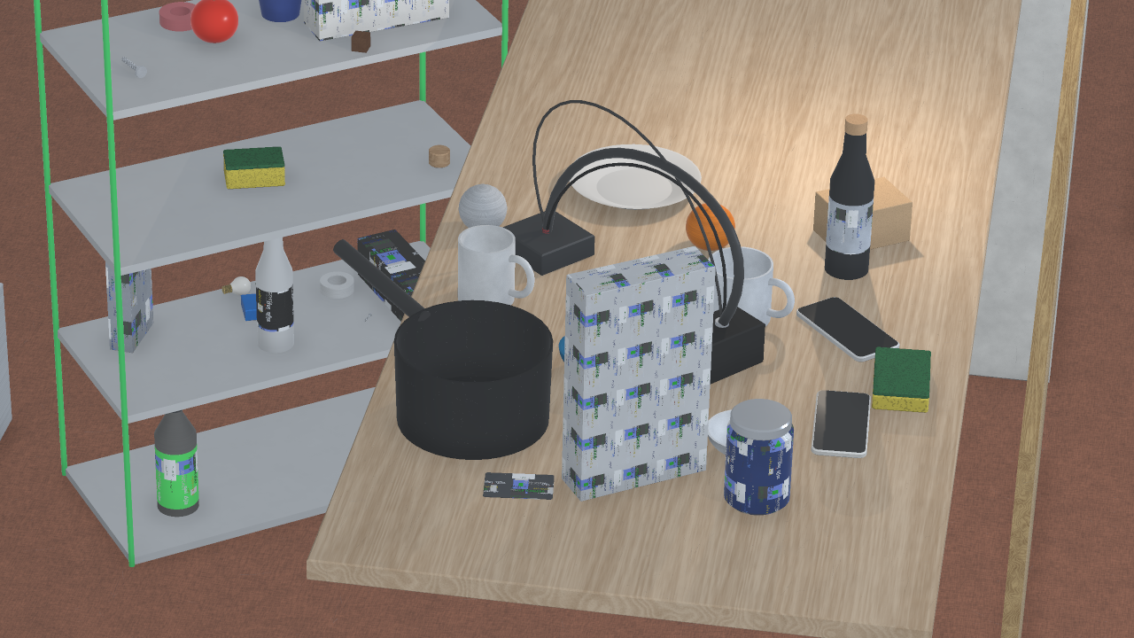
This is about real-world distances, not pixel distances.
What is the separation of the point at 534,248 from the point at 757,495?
651mm

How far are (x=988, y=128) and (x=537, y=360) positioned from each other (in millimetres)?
997

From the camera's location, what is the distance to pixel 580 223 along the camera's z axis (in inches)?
204.82

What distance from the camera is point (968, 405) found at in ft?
21.514

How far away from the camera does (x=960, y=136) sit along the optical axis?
544.2 centimetres

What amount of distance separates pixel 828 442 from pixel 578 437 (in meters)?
0.349

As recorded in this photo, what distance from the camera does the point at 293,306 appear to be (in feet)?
20.486

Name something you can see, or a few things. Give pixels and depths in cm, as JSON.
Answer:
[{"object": "sponge", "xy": [901, 379], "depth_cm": 481.8}, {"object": "bottle", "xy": [850, 206], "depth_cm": 502.6}]

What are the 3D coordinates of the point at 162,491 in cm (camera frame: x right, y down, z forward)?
(-66.6, 28.4, 617.2)

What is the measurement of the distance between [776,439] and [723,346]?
1.034 ft

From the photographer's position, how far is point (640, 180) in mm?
5304

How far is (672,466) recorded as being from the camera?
15.258 ft

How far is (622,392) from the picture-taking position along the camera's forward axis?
455.7 cm

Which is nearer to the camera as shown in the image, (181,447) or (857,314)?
(857,314)

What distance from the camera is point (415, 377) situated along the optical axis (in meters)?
4.656

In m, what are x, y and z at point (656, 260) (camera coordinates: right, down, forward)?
(0.108, -0.070, 4.534)

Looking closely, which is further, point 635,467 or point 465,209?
point 465,209

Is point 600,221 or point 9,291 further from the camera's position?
point 9,291
